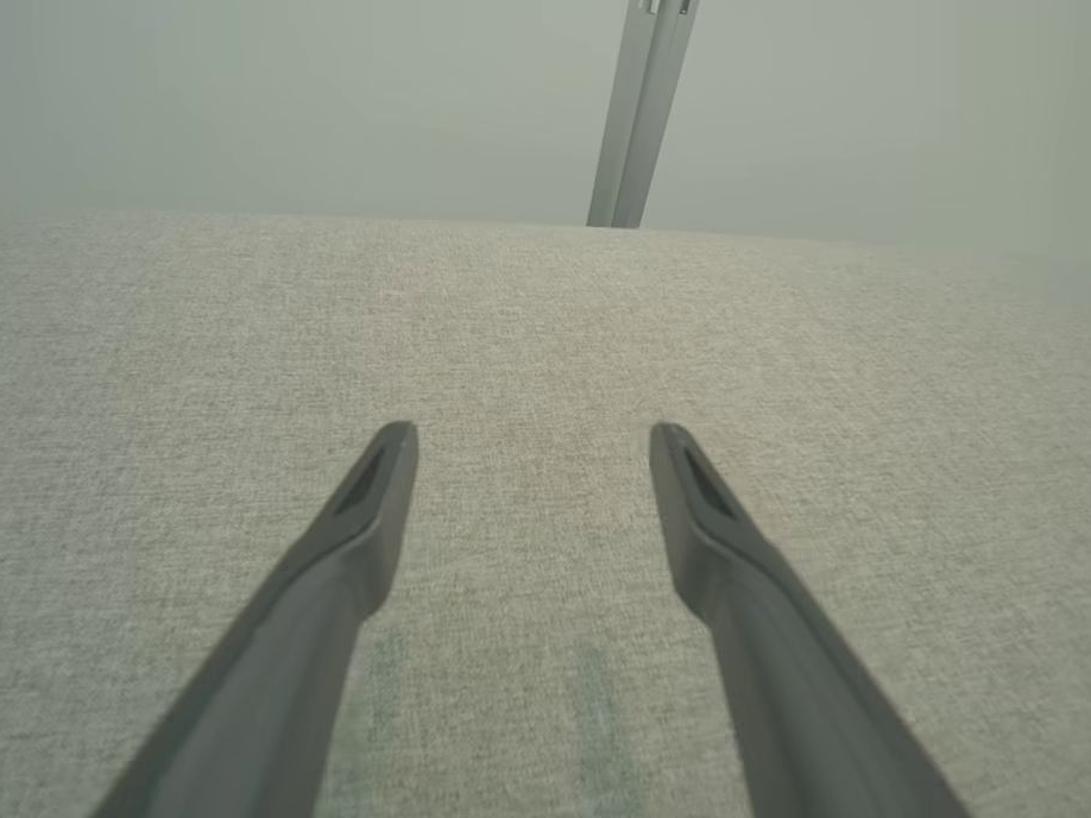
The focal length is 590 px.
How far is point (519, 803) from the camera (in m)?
0.12
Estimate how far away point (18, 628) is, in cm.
12.5
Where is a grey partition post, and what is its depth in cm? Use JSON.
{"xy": [655, 33], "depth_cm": 57.0}
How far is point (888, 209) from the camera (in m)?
0.71
